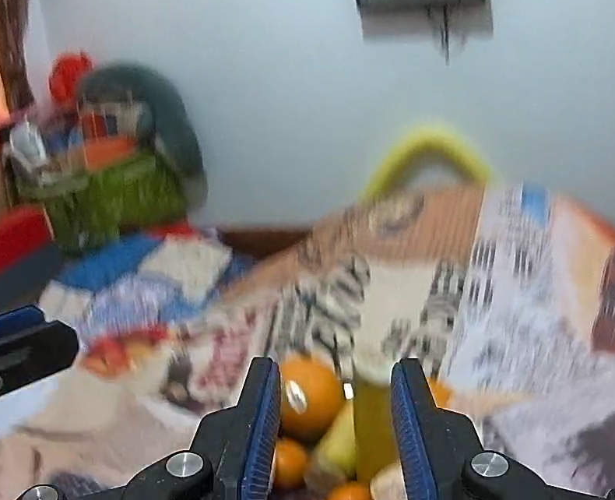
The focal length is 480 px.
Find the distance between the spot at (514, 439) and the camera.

approximately 0.335 m

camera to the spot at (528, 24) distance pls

approximately 1.236 m

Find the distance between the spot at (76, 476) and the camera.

approximately 0.352 m

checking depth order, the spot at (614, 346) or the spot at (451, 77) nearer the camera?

the spot at (614, 346)

